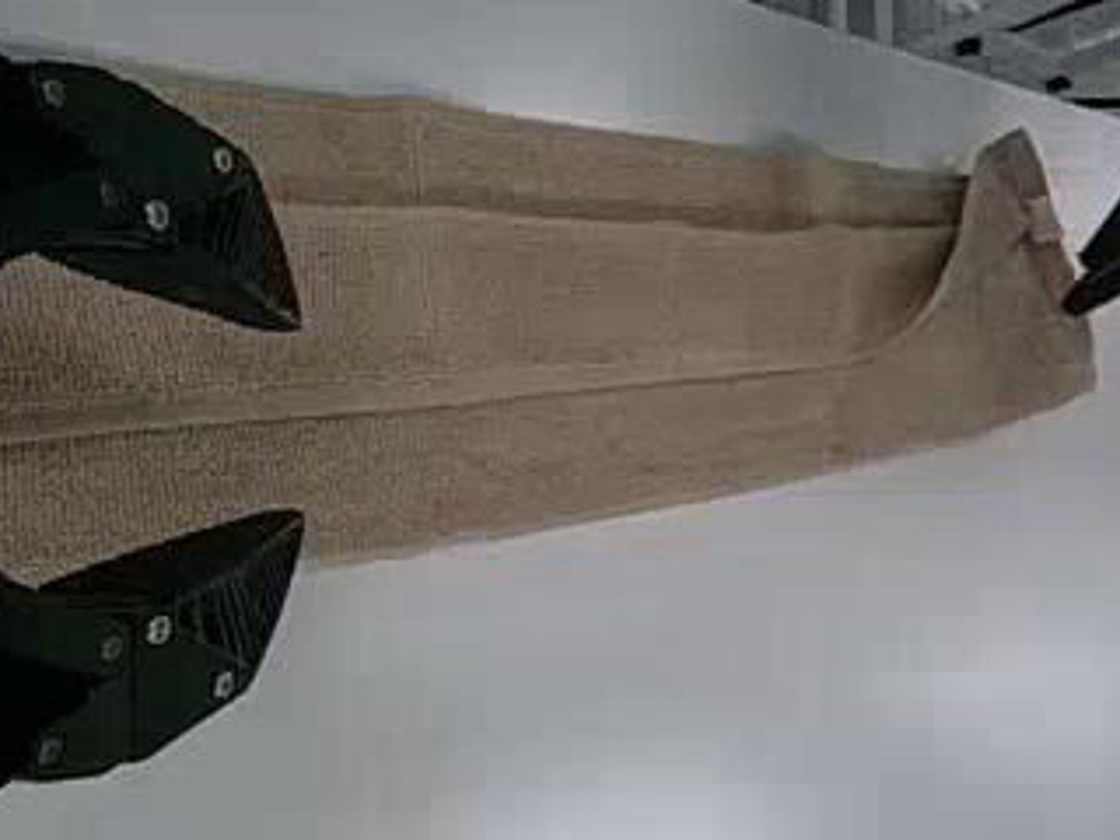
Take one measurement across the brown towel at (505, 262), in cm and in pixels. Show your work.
Real size: about 14.8 cm
Endpoints: (497, 118), (520, 531)
Size in the image = sqrt((520 - 497)^2 + (531 - 118)^2) = 414 px
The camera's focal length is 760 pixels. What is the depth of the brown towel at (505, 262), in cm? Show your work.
Depth = focal length * real size / size in the image = 760 * 14.8 / 414 = 27.2 cm
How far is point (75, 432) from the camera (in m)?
0.201
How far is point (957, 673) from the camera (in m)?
0.427
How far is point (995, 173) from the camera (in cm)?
42.4
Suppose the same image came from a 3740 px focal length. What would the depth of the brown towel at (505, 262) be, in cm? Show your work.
Depth = focal length * real size / size in the image = 3740 * 14.8 / 414 = 133.7 cm
